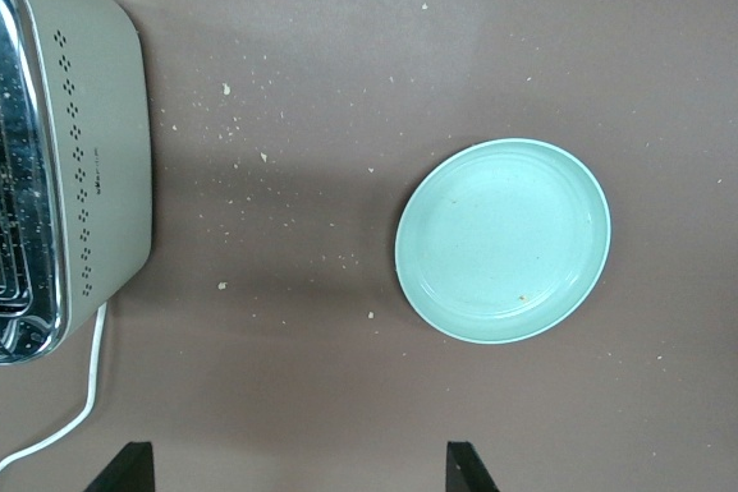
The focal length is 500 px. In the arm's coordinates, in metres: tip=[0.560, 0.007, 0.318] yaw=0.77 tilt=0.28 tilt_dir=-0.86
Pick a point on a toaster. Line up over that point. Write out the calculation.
Toaster: pixel (36, 170)
Where the gripper would land: (326, 206)
Error right in the picture ≈ -0.155 m
Error up in the picture ≈ 0.071 m
Picture right, in the arm's axes = (cos(yaw), sin(yaw)) = (cos(0.77), sin(0.77)) = (0.718, 0.696)
Picture up, in the arm's axes = (-sin(yaw), cos(yaw)) = (-0.696, 0.718)
Move = error right × picture right + error up × picture up = -0.155 × (0.718, 0.696) + 0.071 × (-0.696, 0.718) = (-0.161, -0.057) m
Target = tip + move = (0.560, 0.007) + (-0.161, -0.057) = (0.399, -0.050) m
Distance to move = √((-0.161)² + (-0.057)²) = 0.171 m
Lined up before the move (within 0.02 m)? 0.171 ≥ 0.02, so no
